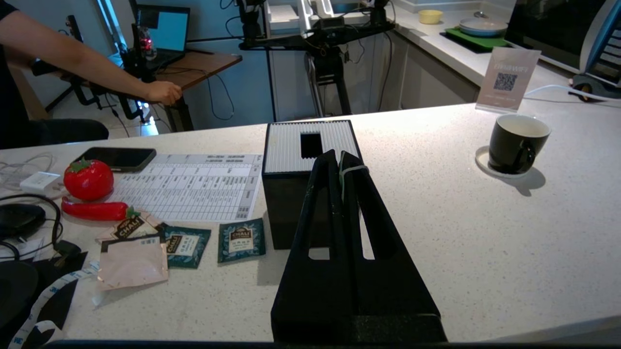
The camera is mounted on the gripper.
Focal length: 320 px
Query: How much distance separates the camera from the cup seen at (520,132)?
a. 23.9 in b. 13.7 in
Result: a
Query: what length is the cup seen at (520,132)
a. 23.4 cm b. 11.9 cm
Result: b
